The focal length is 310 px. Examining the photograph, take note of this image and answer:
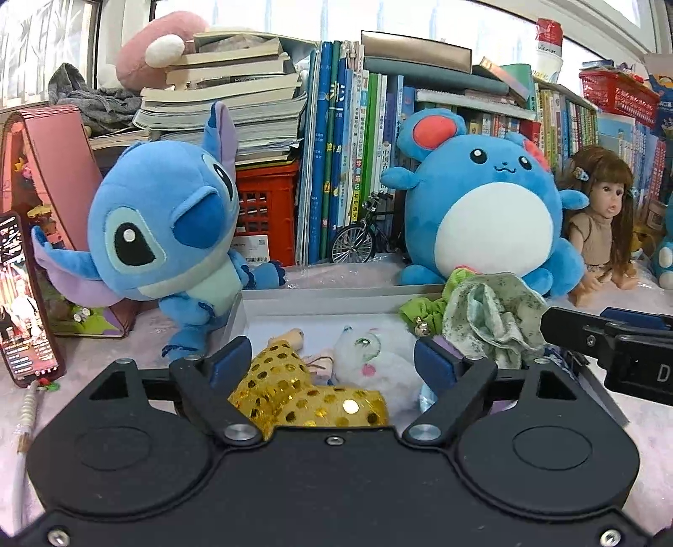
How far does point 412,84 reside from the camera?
0.358 meters

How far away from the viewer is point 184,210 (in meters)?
0.192

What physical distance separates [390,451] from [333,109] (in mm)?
358

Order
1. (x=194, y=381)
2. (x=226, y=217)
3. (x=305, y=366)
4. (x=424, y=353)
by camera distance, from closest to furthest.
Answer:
(x=194, y=381), (x=424, y=353), (x=305, y=366), (x=226, y=217)

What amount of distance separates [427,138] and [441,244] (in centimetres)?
12.8

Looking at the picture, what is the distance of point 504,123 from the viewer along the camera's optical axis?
390 mm

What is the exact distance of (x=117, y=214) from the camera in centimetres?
17.4

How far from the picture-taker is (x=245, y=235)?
376 mm

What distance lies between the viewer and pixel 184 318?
0.244 meters

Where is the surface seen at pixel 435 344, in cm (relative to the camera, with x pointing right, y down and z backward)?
(4.4, 3.5, -12.9)

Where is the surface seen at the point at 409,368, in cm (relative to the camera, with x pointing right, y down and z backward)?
(5.4, 7.4, -21.1)

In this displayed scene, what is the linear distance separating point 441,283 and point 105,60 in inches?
27.75

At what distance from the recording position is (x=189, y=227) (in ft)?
0.663

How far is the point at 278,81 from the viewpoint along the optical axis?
0.966ft

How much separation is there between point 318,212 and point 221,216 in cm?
18.6

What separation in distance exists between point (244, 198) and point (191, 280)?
0.152m

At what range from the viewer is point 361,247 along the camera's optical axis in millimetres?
417

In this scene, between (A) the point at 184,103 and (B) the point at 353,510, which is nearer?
(B) the point at 353,510

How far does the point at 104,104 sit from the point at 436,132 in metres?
0.443

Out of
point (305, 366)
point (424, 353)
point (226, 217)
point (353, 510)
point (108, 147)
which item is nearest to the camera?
point (353, 510)

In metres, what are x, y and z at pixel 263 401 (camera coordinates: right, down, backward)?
(-0.037, 0.071, -0.150)

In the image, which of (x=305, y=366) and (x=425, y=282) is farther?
(x=425, y=282)

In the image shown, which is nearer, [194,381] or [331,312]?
[194,381]
